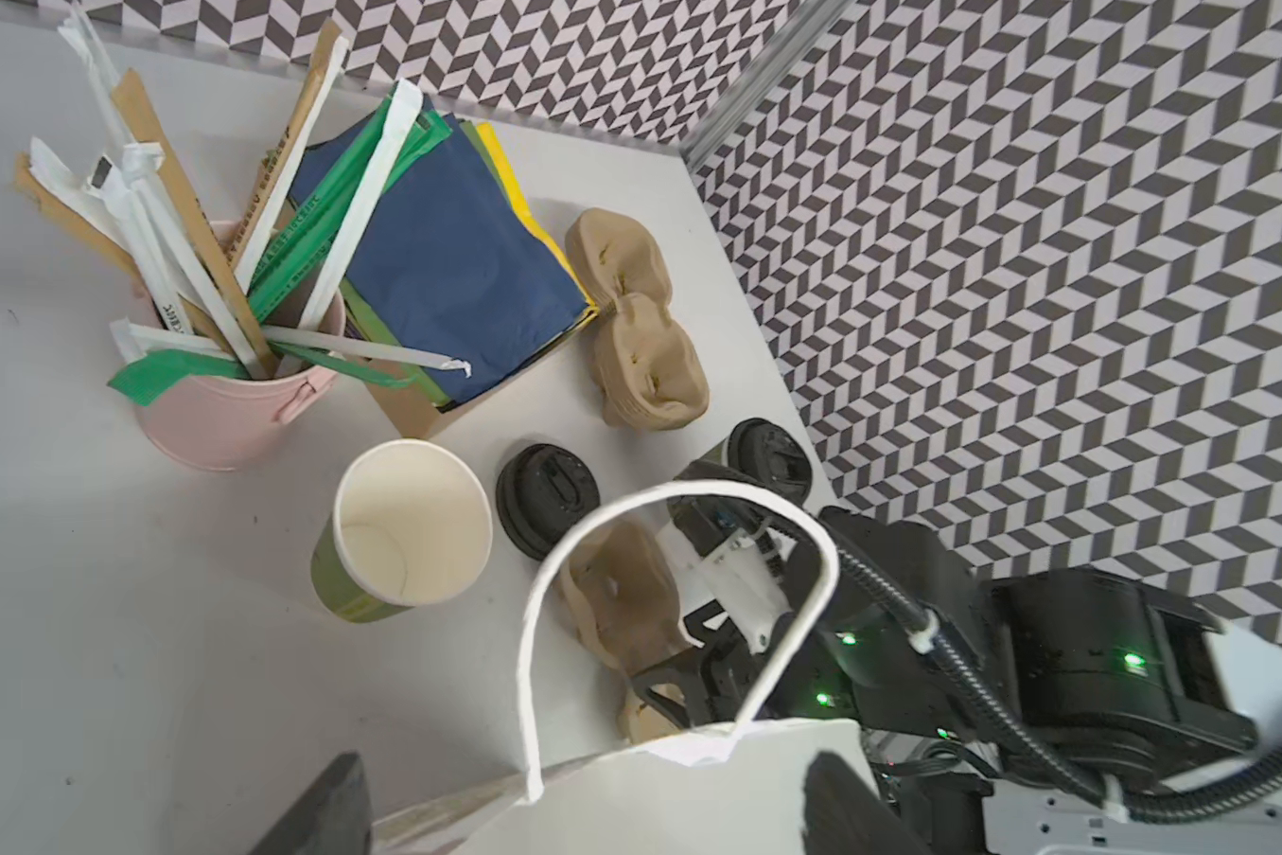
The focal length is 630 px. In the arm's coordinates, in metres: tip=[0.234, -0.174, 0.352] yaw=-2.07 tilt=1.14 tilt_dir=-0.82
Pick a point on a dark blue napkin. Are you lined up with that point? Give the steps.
Dark blue napkin: at (463, 281)
Where the gripper would land if lowered vertically: (205, 827)
Offset right in the image ≈ 0.077 m
Offset up in the image ≈ 0.328 m
Image right, in the arm's axes = (cos(yaw), sin(yaw)) = (cos(-2.07), sin(-2.07)) = (-0.479, -0.878)
Image up, in the arm's axes = (-sin(yaw), cos(yaw)) = (0.878, -0.479)
Move = offset right × image right + offset up × image up = 0.077 × (-0.479, -0.878) + 0.328 × (0.878, -0.479) = (0.251, -0.225) m
Target = tip + move = (0.234, -0.174) + (0.251, -0.225) = (0.485, -0.399) m
Distance to move = √(0.251² + (-0.225)²) = 0.337 m
Lined up (within 0.02 m)? 0.337 ≥ 0.02, so no
